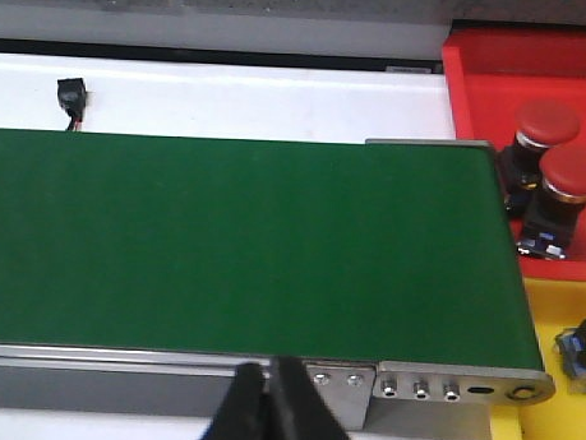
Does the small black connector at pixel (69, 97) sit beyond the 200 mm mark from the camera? Yes
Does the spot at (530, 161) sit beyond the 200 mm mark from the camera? Yes
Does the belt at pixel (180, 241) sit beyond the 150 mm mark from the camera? Yes
